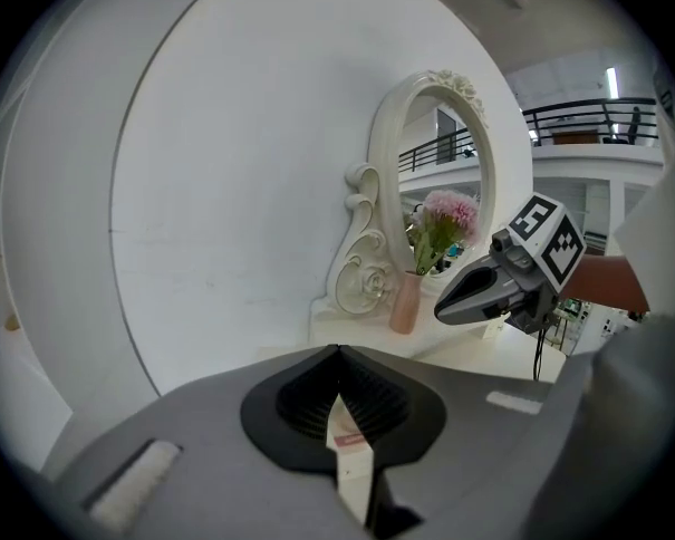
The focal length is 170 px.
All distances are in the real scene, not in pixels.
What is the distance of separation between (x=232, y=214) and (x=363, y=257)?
273 millimetres

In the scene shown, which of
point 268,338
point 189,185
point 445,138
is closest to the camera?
point 189,185

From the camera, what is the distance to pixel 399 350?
28.9 centimetres

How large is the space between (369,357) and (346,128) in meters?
0.399

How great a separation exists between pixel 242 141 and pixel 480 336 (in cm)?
84.8

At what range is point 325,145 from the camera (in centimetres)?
29.4

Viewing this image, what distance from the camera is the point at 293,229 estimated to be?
12.87 inches

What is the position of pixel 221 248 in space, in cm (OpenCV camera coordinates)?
(-22.7, -4.2, 29.0)

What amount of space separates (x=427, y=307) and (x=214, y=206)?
1.922ft

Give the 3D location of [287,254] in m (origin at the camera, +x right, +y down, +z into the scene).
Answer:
(-0.103, -0.031, 0.336)

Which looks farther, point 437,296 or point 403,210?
point 437,296

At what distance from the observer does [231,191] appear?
0.883ft

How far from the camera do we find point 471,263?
0.209m

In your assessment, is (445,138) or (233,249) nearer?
(233,249)

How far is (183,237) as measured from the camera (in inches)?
10.19

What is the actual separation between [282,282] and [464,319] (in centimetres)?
32.2

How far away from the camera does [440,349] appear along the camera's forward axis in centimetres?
41.2

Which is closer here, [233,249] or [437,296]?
[233,249]

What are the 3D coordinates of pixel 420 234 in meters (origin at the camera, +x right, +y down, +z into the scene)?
(0.169, -0.072, 0.321)

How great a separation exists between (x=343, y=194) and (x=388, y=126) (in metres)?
0.175

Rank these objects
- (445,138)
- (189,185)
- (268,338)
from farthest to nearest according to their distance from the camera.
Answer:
(445,138), (268,338), (189,185)

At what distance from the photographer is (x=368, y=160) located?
1.035 ft

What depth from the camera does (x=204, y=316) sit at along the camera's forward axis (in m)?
0.308
